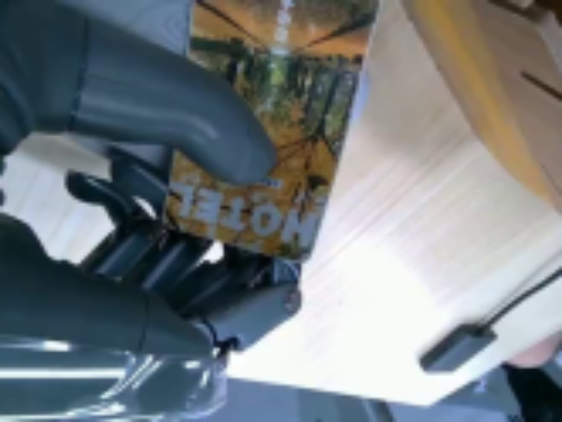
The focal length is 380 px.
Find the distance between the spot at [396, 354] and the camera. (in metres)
0.392 metres.
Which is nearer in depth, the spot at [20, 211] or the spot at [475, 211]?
The spot at [20, 211].
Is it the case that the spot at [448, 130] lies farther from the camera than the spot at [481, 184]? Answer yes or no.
No.
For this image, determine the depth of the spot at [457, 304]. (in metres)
0.354 metres.
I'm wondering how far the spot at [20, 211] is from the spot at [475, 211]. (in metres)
0.273 metres.
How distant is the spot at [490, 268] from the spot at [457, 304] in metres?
0.050 metres.
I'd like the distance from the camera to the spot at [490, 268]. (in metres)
0.325 metres.
